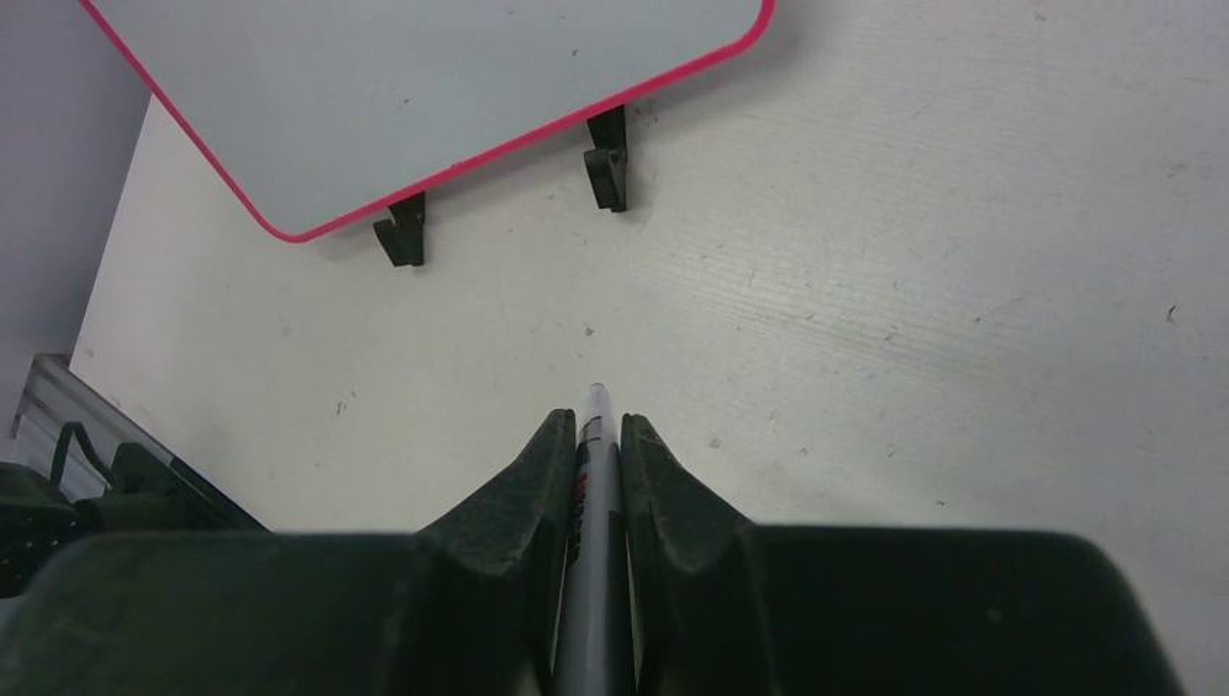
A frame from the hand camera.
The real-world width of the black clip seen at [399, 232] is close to 30 millimeters.
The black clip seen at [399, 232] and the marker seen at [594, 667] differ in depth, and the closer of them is the marker.
